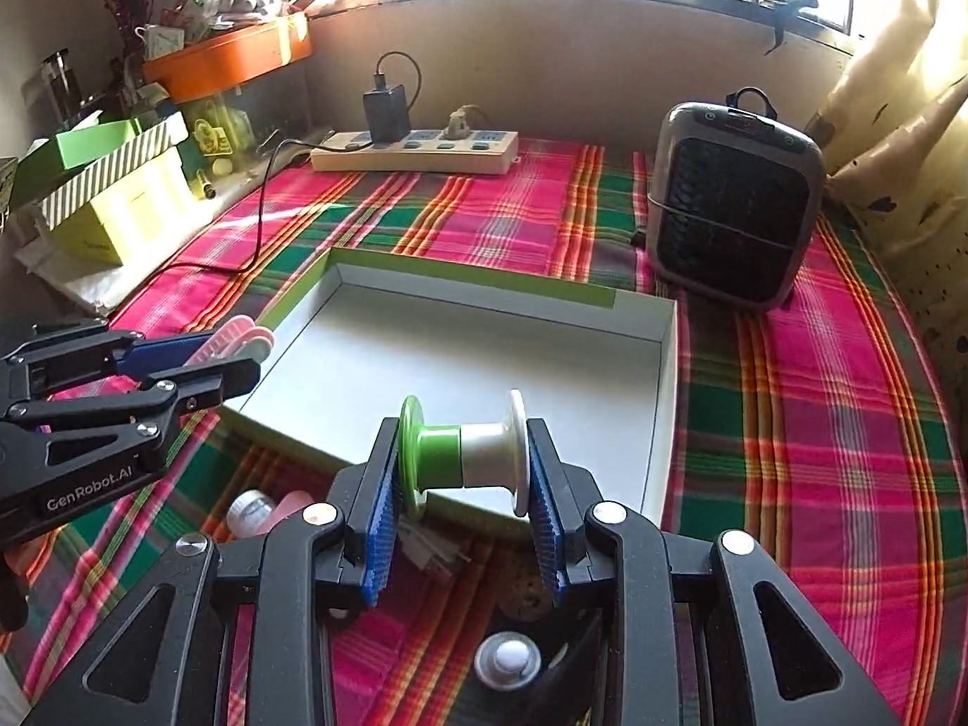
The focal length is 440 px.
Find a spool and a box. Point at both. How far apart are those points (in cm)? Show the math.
Spool: pixel (436, 454), depth ≈ 10.1 cm
Box: pixel (369, 328), depth ≈ 28.7 cm
Offset in the image plane ≈ 6.1 cm
Depth offset = 28.7 − 10.1 = 18.6 cm
Distance = √(offset in the image plane² + depth offset²) = √(6.1² + 18.6²) = 19.6 cm
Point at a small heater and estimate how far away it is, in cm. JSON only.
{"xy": [737, 181], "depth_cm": 21.4}
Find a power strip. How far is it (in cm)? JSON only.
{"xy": [487, 149], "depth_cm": 43.4}
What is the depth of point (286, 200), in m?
0.46
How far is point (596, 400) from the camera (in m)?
0.23
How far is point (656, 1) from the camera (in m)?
0.37
